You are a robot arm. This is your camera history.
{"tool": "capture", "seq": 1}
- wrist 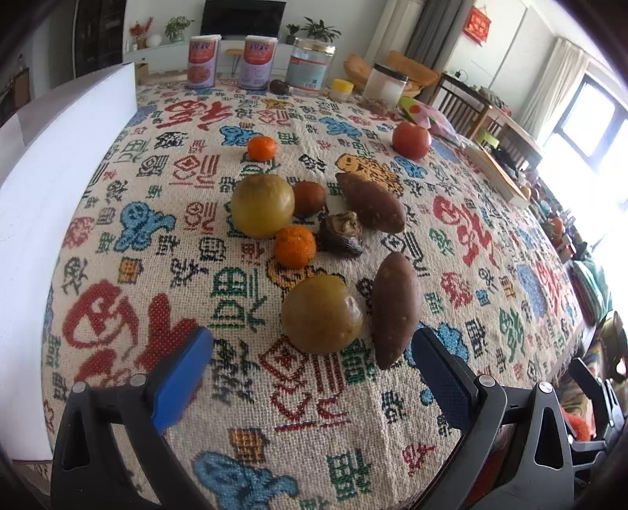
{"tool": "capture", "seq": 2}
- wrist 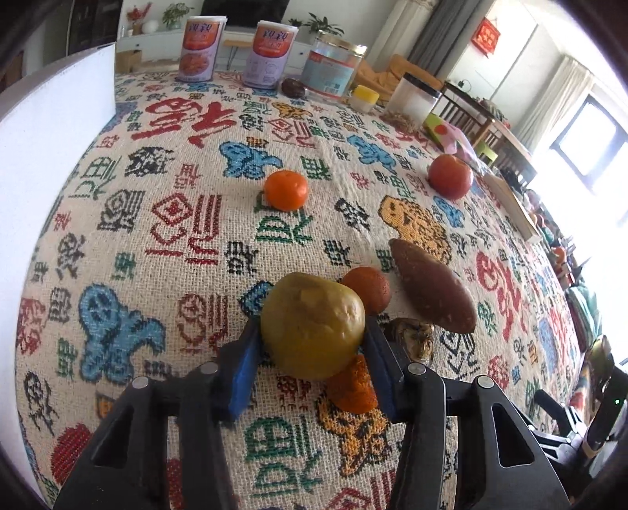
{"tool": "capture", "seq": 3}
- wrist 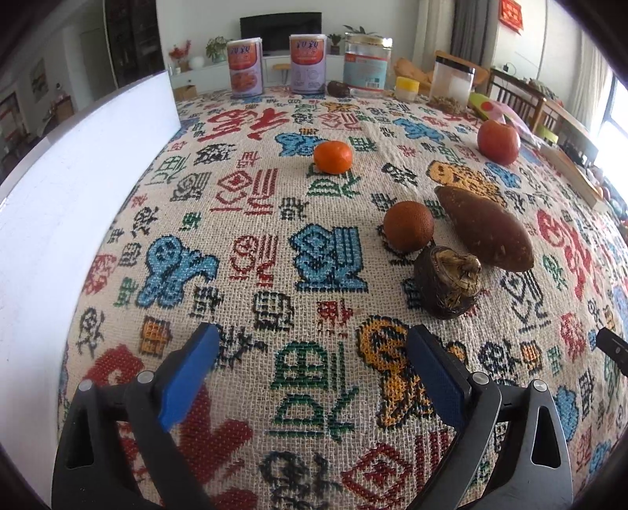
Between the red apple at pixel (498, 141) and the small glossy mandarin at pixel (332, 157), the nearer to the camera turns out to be the small glossy mandarin.
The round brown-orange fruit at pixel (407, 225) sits 13cm from the camera.
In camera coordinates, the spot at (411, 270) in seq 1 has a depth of 17cm.
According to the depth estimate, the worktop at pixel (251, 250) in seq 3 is 15cm from the camera.
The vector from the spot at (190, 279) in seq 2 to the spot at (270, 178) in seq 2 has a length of 9cm.
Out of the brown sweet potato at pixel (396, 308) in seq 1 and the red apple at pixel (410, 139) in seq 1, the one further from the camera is the red apple.
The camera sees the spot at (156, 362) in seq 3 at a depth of 10cm.
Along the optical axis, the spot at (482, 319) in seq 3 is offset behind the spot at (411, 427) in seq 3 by 3cm.
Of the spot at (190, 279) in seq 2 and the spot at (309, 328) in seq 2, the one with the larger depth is the spot at (190, 279) in seq 2.
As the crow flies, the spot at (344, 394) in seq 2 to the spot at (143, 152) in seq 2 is 25cm.
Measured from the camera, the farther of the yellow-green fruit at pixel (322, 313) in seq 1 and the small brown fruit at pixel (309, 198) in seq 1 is the small brown fruit.
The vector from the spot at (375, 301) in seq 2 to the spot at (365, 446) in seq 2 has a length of 9cm.
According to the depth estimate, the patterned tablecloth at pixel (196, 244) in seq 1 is 18cm from the camera.
